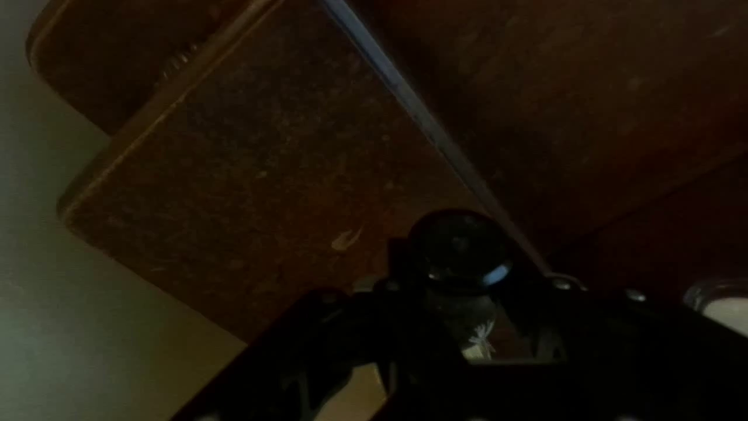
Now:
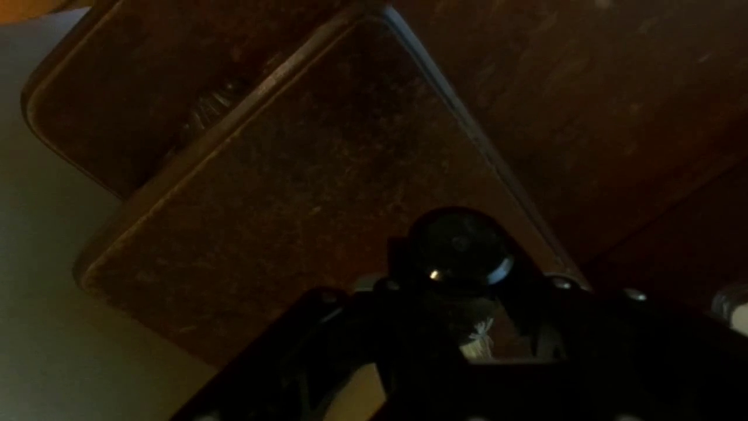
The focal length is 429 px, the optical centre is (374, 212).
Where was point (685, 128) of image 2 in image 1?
[693, 108]
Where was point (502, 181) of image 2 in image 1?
[445, 159]
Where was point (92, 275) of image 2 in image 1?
[69, 217]
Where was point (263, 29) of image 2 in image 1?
out of view
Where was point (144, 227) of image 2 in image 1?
[108, 178]
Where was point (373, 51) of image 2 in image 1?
[304, 26]
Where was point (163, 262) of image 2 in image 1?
[129, 211]
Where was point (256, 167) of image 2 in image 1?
[202, 131]
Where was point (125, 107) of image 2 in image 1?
[116, 59]
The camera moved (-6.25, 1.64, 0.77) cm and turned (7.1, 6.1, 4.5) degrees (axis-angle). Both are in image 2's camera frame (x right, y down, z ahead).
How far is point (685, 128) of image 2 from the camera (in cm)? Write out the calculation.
In image 1: (693, 108)
Lens distortion: small
Corrected for the turn = (693, 108) rotated by (-7.1, -6.1, -4.5) degrees = (615, 147)
Shift in x = 615 − 685 = -70 px
Pixels from centre = 615 − 374 = 241 px
Depth = (focal length × move right − pixels from centre × move ahead) / shift = (429 × (-6.25) − 241 × 0.77) / (-70) = (-2681.25 − 185.57) / (-70) = -2866.82 / (-70) = 41.0 cm
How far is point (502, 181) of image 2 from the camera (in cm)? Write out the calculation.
In image 1: (445, 159)
Lens distortion: small
Corrected for the turn = (445, 159) rotated by (-7.1, -6.1, -4.5) degrees = (396, 209)
Shift in x = 396 − 502 = -106 px
Pixels from centre = 396 − 374 = 22 px
Depth = (focal length × move right − pixels from centre × move ahead) / shift = (429 × (-6.25) − 22 × 0.77) / (-106) = (-2681.25 − 16.94) / (-106) = -2698.19 / (-106) = 25.5 cm
